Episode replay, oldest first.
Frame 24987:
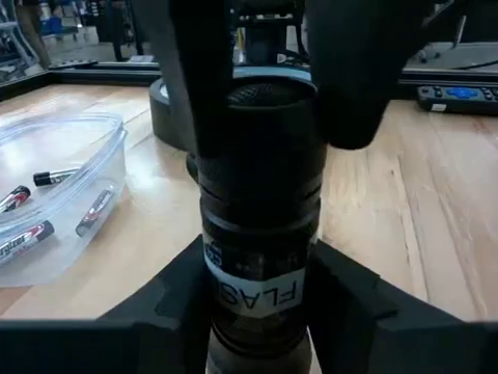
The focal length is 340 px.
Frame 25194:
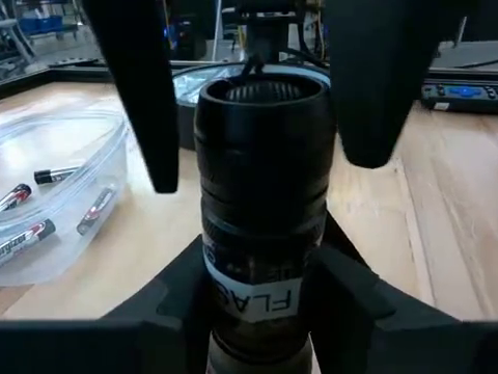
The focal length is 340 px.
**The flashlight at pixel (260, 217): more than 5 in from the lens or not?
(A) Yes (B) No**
(B) No

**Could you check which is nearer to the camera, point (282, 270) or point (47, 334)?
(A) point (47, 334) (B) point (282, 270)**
(A) point (47, 334)

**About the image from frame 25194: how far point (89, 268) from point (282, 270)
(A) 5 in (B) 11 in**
(A) 5 in

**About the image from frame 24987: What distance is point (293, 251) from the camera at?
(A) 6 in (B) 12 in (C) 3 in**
(C) 3 in

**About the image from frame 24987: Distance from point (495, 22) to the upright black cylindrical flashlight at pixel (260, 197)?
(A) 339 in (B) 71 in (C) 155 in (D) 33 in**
(C) 155 in

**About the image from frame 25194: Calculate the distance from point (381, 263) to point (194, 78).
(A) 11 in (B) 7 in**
(A) 11 in

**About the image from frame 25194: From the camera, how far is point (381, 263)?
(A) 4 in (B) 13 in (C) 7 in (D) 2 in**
(C) 7 in

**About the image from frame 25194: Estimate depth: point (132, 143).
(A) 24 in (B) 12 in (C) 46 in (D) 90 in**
(B) 12 in

